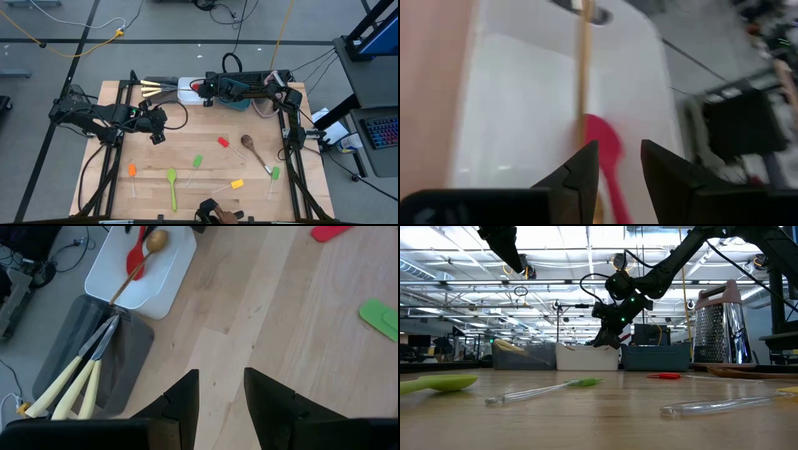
[INFO] range to the red spoon at (x=608, y=149): 18.8 cm
[INFO] point (x=760, y=81) camera range: 201.7 cm
[INFO] foreground pick, point (x=670, y=215) vs point (x=632, y=37): point (x=670, y=215)
[INFO] lens-to-point (x=492, y=80) distance: 15.4 cm
[INFO] greater camera distance (point (x=579, y=180), point (x=700, y=91)): point (x=700, y=91)
